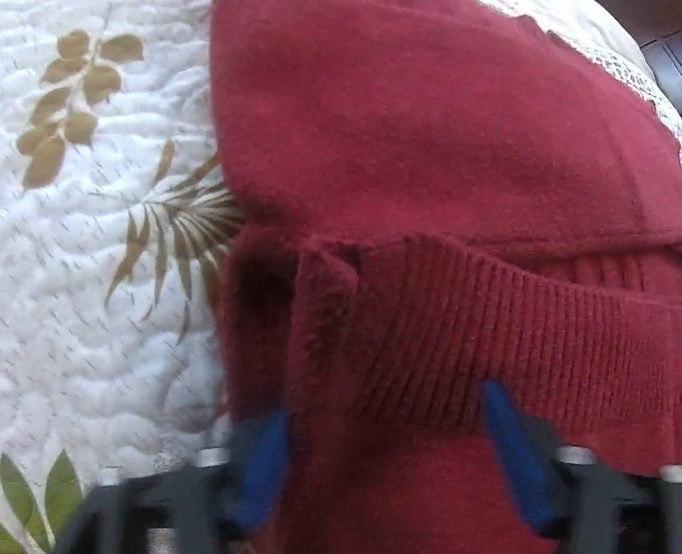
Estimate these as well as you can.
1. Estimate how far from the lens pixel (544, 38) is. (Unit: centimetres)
Roughly 23.8 cm
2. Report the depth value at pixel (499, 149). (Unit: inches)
Roughly 6.7 in
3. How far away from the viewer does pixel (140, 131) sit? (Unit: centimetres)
Roughly 14.2 cm
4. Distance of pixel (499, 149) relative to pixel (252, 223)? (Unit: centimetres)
Roughly 12.8 cm
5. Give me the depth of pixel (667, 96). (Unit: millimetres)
Roughly 753 mm
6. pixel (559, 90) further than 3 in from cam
Yep
